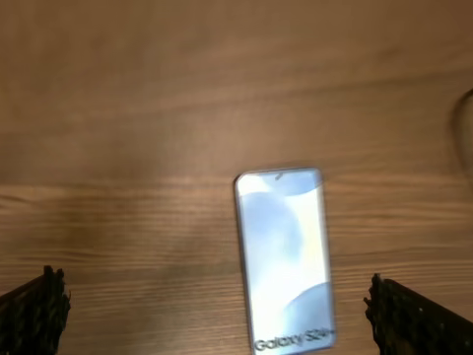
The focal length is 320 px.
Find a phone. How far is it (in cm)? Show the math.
Location: (277, 193)
Edges: (243, 265), (329, 257)
Apparent size = √((329 - 243)² + (265 - 257)²) = 86 px
Real size ≈ 7.7 cm
Depth = focal length · real size / apparent size = 320 · 7.7 / 86 = 28.7 cm
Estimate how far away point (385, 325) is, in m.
0.087
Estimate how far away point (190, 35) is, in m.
0.274
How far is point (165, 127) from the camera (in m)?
0.267
